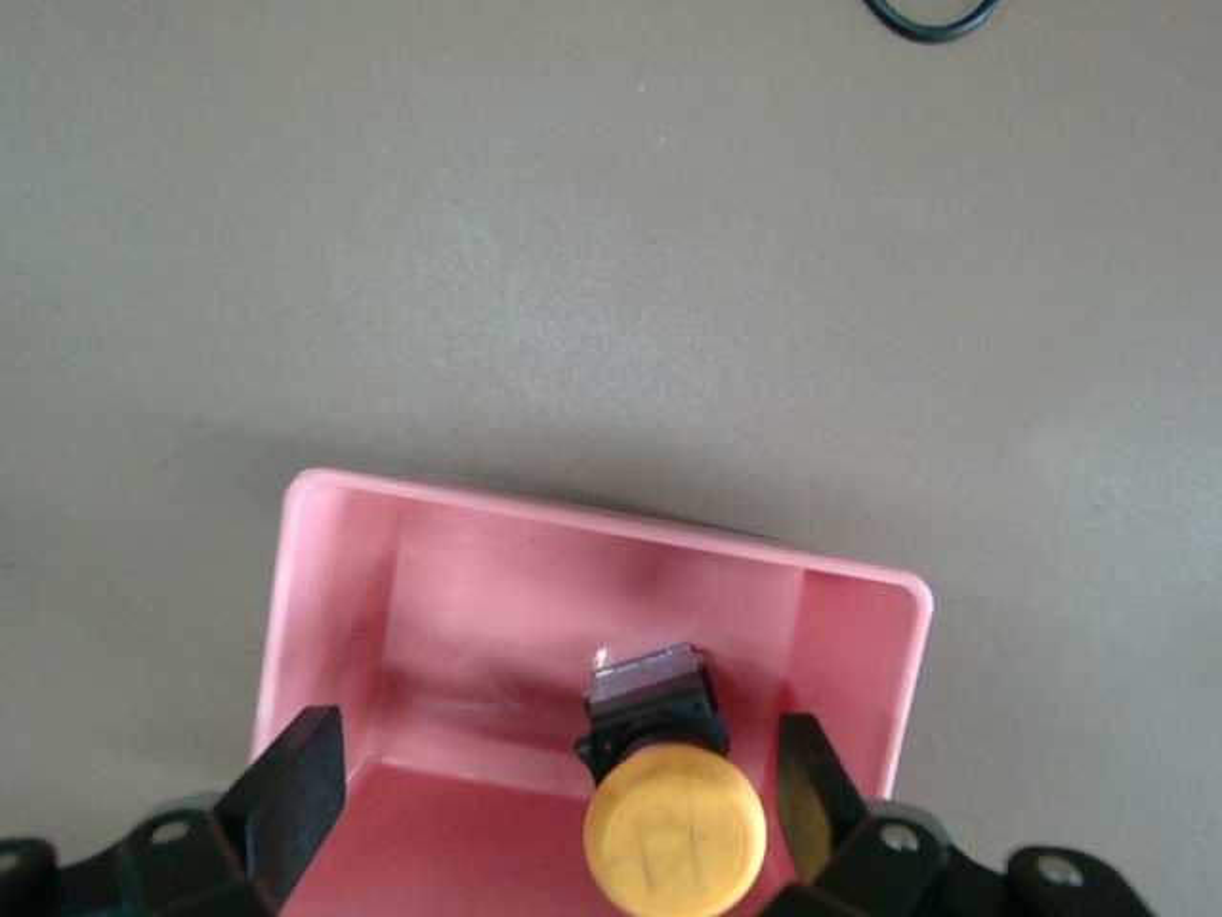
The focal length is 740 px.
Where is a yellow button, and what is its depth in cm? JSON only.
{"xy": [676, 831], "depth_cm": 15.3}
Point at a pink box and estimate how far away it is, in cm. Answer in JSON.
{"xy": [447, 612], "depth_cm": 23.1}
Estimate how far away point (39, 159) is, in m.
0.221
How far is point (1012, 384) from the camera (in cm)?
23.1
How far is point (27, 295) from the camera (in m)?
0.224
